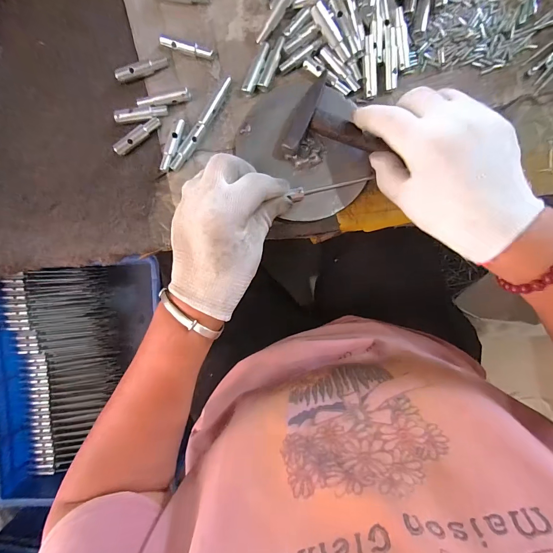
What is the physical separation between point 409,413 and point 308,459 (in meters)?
0.081

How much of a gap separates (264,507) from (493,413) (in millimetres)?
170

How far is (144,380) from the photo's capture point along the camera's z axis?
0.264 m

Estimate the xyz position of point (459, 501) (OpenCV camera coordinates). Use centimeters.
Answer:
(10.4, 12.8, 17.7)

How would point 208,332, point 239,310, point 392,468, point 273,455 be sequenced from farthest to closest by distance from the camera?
point 239,310
point 208,332
point 273,455
point 392,468

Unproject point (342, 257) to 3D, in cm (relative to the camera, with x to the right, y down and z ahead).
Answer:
(10.2, -3.0, 47.6)

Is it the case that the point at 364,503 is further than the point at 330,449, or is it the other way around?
the point at 330,449

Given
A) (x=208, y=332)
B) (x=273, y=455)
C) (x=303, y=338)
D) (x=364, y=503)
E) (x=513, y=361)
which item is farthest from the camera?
(x=513, y=361)

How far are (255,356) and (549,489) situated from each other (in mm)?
288

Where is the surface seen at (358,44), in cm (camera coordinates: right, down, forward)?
(7.5, -21.2, 28.4)

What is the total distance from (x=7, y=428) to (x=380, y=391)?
2.020 feet

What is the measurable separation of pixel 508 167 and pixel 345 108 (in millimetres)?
145

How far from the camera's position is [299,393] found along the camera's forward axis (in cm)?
27.4

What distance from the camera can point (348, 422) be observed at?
236 mm

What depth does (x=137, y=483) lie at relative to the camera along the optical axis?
27.5 cm

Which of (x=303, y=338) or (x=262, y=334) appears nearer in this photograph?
(x=303, y=338)

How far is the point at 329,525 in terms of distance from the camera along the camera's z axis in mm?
177

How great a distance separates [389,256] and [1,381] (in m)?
0.642

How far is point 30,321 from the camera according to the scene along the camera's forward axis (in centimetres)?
51.4

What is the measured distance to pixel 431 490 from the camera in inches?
7.22

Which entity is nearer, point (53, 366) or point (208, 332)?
point (208, 332)

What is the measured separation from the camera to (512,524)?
0.163m

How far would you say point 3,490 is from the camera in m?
0.510
